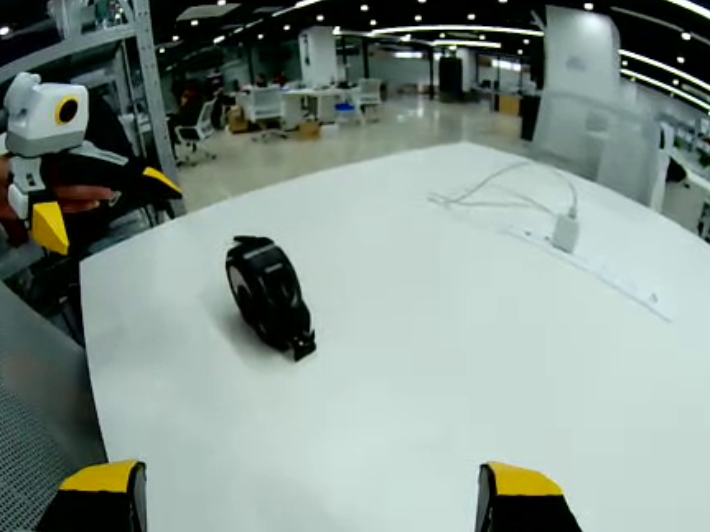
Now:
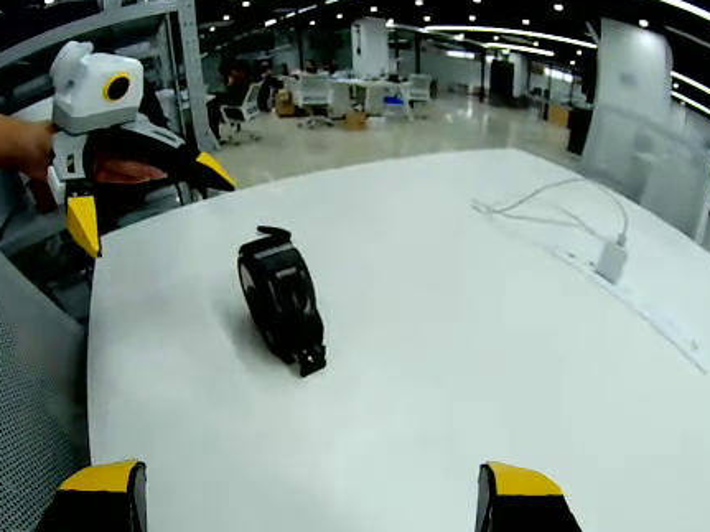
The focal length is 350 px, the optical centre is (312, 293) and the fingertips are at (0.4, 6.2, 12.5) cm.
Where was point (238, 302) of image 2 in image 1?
[228, 302]
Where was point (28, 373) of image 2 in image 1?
[33, 391]
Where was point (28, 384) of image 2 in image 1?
[34, 402]
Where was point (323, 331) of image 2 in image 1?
[310, 320]
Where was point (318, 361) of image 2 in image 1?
[309, 345]
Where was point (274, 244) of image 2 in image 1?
[258, 245]
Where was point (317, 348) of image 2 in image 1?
[307, 333]
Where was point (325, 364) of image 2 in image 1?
[315, 348]
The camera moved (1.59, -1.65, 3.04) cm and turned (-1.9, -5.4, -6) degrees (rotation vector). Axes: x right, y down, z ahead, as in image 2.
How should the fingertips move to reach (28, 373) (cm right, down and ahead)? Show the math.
Same point in image 1: (33, 391)
Lens distortion: too large to triangulate
Estimated depth ≈ 22.2 cm
Right of the camera ≈ -24.4 cm
Down from the camera ≈ 6.9 cm
Offset = (right, down, depth) − fingertips = (-24.4, 6.9, 22.2) − (0.4, 6.2, 12.5) = (-24.8, 0.7, 9.7) cm
Between the fingers? no
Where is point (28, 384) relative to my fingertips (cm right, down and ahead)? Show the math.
Same point in image 1: (34, 402)
Lens distortion: too large to triangulate
Estimated depth ≈ 21.5 cm
Right of the camera ≈ -23.9 cm
Down from the camera ≈ 7.7 cm
Offset = (right, down, depth) − fingertips = (-23.9, 7.7, 21.5) − (0.4, 6.2, 12.5) = (-24.3, 1.5, 9.0) cm
Between the fingers? no
